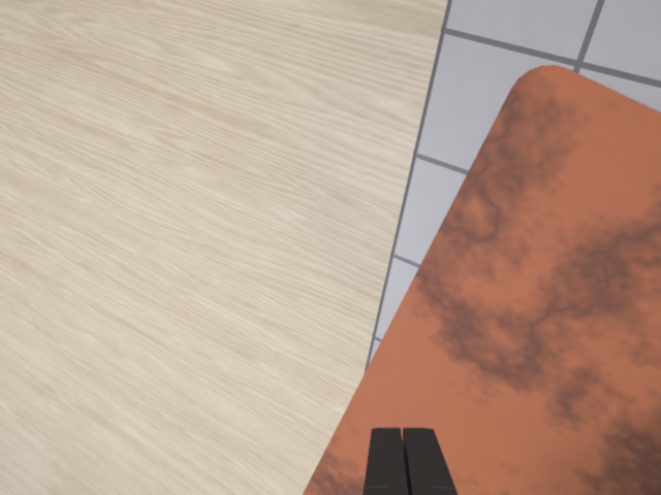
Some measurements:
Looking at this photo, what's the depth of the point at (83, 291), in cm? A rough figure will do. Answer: That's 159 cm.
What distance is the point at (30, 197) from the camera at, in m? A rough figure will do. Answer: The point at (30, 197) sits about 1.54 m away.
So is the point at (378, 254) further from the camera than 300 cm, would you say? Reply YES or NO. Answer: NO
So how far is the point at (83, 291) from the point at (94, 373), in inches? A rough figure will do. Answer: approx 12 in
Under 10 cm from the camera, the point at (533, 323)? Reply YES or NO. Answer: NO
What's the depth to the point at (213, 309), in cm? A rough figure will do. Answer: The camera is 133 cm from the point at (213, 309).
